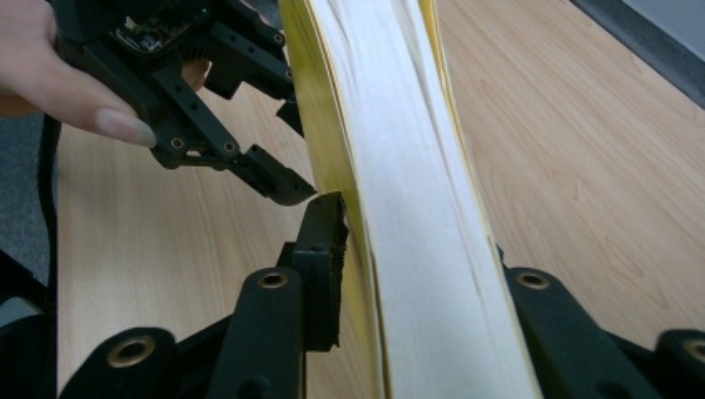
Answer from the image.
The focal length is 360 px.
farther of the surface at column 680, row 165 and the surface at column 178, row 29	the surface at column 680, row 165
the surface at column 675, row 50 depth value	48 in
the surface at column 207, row 123 depth from viewpoint	6 in
direct distance the surface at column 675, row 50–the surface at column 207, row 123	65 in
greater camera distance (the surface at column 17, row 183, the surface at column 532, row 248)	the surface at column 17, row 183
